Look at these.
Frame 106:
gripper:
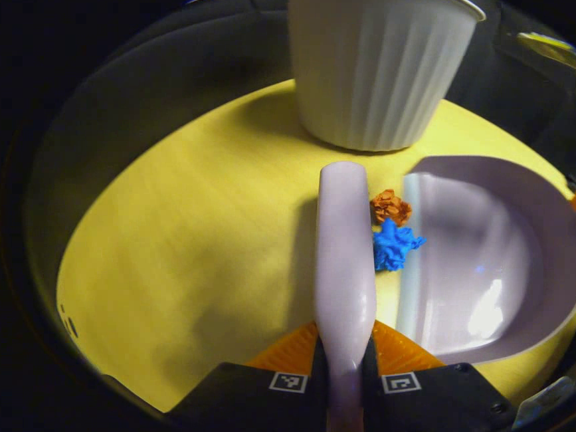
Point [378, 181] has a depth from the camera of 8.2 inches.
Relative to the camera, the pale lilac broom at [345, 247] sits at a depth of 4.4 inches.
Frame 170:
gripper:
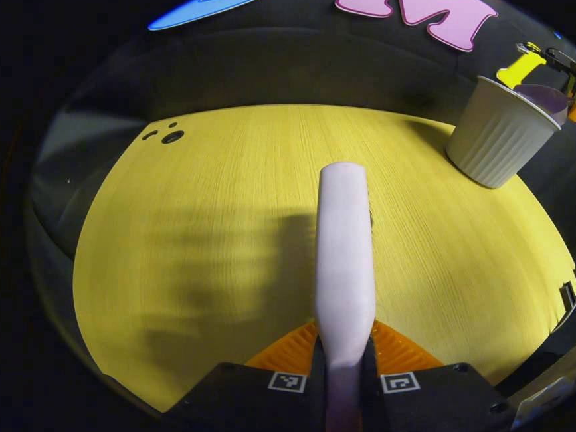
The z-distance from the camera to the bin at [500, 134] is 7.4 inches.
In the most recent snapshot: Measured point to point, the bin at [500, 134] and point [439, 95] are 10.0 inches apart.
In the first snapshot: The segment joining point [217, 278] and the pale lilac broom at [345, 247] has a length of 5.2 inches.
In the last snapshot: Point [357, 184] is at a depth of 5.1 inches.
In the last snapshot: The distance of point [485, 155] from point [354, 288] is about 15.1 inches.
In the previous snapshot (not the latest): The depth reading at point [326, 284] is 4.1 inches.
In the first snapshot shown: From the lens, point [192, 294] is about 7.1 inches away.
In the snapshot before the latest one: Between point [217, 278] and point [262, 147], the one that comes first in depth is point [217, 278].
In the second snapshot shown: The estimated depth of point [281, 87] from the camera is 15.1 inches.
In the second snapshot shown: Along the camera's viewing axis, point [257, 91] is 15.2 inches out.
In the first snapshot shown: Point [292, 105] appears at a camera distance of 12.1 inches.
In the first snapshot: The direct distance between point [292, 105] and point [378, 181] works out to 8.4 inches.
